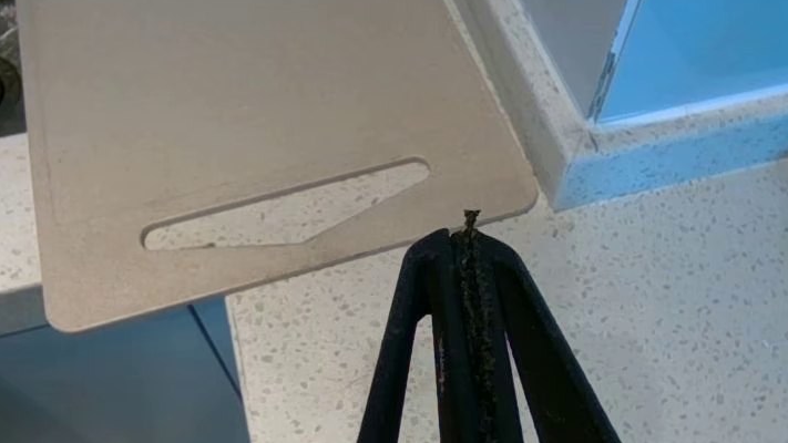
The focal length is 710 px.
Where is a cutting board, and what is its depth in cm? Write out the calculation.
Pixel: (248, 63)
Opposite edges: (27, 107), (474, 61)
Span in the image = √((474 − 27)² + (107 − 61)²) = 449 px
True span ≈ 25.2 cm
Distance = focal length × true span / span in the image = 710 × 25.2 / 449 = 39.8 cm
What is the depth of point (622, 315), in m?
0.334
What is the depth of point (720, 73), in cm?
32.3
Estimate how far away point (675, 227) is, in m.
0.358
